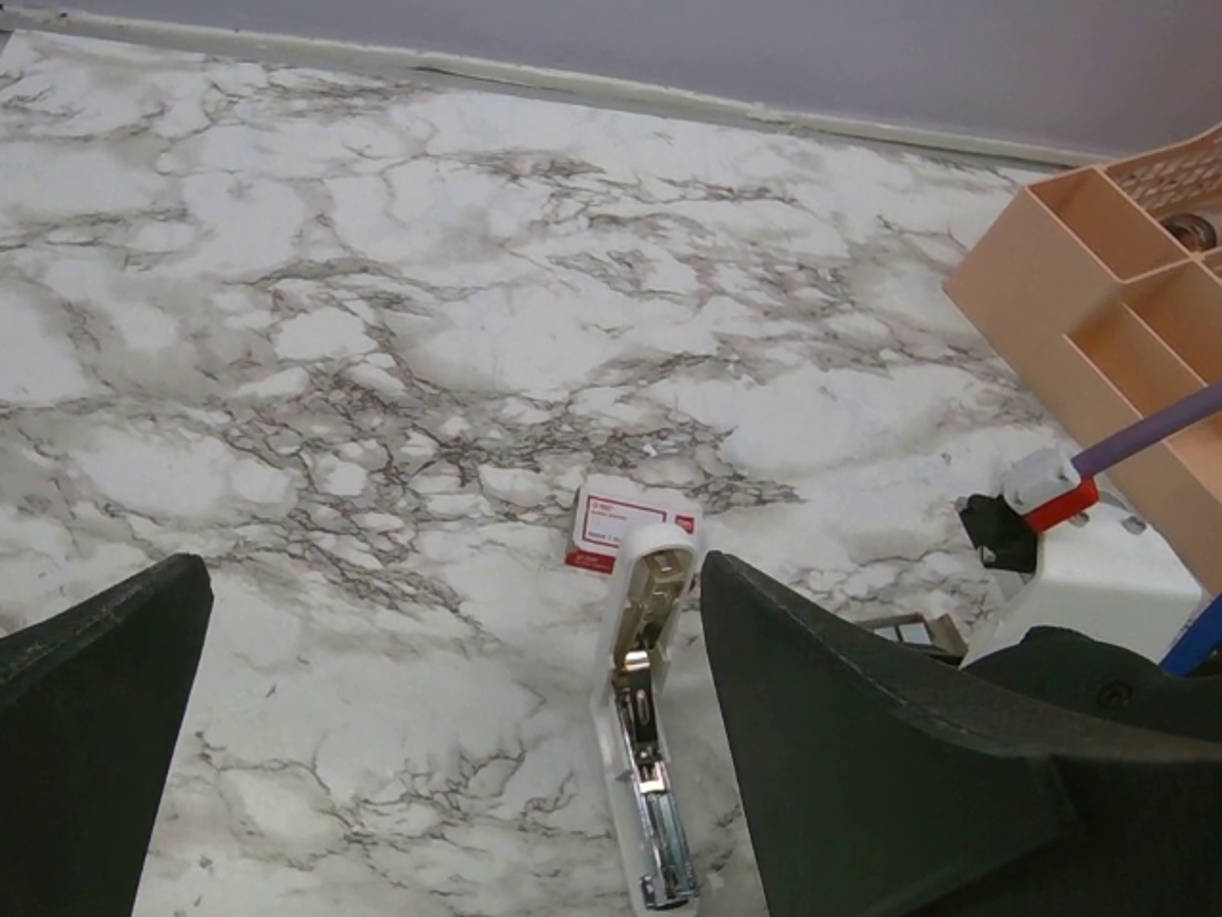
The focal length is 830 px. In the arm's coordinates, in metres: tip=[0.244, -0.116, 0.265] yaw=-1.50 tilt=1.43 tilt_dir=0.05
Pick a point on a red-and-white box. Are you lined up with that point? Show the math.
Red-and-white box: pixel (617, 507)
Going straight down, the gripper lands at: (399, 814)
Offset right in the picture ≈ 0.106 m
Offset up in the picture ≈ 0.149 m
Picture right, in the arm's axes = (cos(yaw), sin(yaw)) = (cos(-1.50), sin(-1.50)) = (0.071, -0.997)
Picture up, in the arm's axes = (-sin(yaw), cos(yaw)) = (0.997, 0.071)
Move = offset right × picture right + offset up × picture up = 0.106 × (0.071, -0.997) + 0.149 × (0.997, 0.071) = (0.156, -0.095) m
New position = tip + move = (0.244, -0.116) + (0.156, -0.095) = (0.400, -0.211) m
Distance to move = √(0.156² + (-0.095)²) = 0.183 m
Lined up (within 0.02 m)? 0.183 ≥ 0.02, so no
